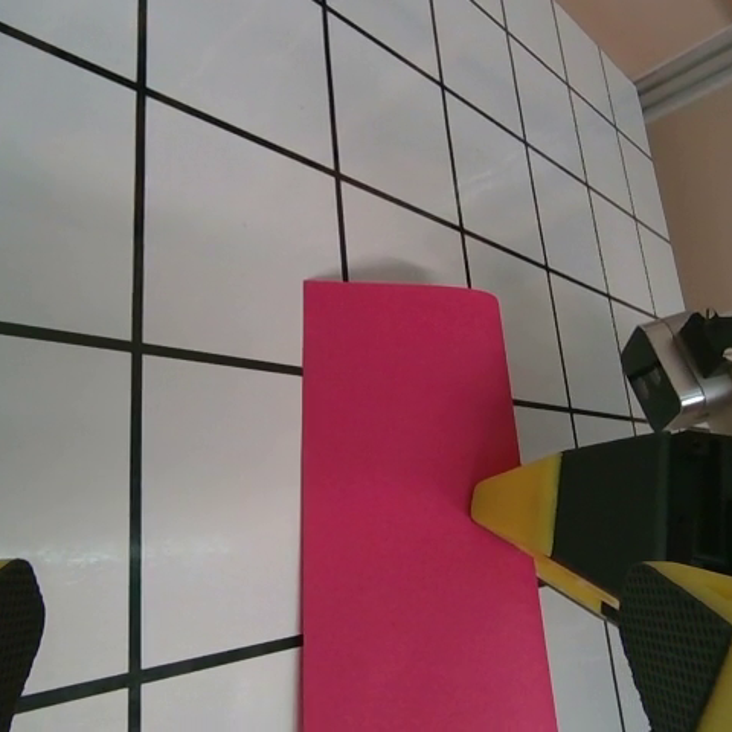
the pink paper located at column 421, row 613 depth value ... 9 in
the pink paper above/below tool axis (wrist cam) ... down: 5 in
